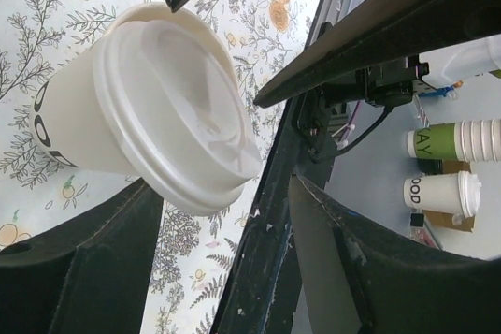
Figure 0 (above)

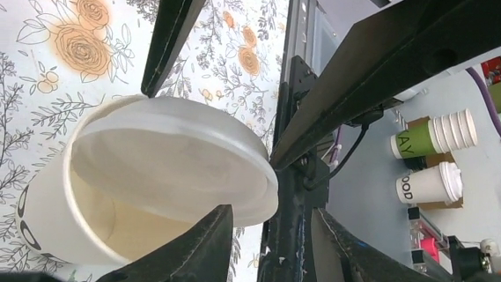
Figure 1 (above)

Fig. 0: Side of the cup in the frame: right.
